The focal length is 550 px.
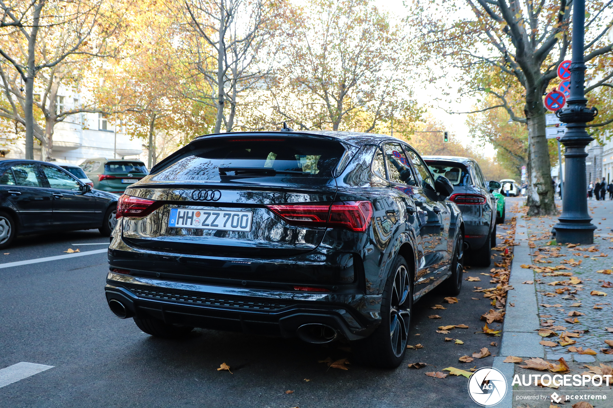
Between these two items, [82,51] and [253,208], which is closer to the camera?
[253,208]

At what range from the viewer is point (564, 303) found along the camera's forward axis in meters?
5.39

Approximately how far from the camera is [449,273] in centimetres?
584

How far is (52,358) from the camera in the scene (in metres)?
3.97

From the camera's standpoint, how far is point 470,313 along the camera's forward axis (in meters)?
5.51

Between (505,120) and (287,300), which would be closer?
(287,300)

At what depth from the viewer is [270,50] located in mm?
29875

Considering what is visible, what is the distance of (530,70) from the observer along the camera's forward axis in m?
15.7

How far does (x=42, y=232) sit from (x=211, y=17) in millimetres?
17211

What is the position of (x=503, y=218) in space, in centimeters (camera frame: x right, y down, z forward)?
(634, 47, 1773)

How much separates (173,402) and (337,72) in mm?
33983

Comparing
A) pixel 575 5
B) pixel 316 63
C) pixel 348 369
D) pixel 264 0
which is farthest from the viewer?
pixel 316 63

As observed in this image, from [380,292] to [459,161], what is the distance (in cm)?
538

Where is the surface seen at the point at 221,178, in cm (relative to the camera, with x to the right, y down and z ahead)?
(-54, -16, 350)

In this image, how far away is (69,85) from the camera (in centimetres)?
3375

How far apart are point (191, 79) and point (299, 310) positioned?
101 ft

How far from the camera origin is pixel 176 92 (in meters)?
33.5

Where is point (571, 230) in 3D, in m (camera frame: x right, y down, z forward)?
(4.62, 0.46, 9.62)

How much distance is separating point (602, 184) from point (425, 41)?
89.2ft

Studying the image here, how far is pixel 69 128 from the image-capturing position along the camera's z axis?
139 ft

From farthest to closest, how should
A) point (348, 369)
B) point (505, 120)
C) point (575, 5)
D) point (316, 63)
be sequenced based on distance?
1. point (505, 120)
2. point (316, 63)
3. point (575, 5)
4. point (348, 369)

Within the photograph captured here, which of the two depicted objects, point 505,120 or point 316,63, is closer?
point 316,63

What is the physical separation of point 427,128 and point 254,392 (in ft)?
249
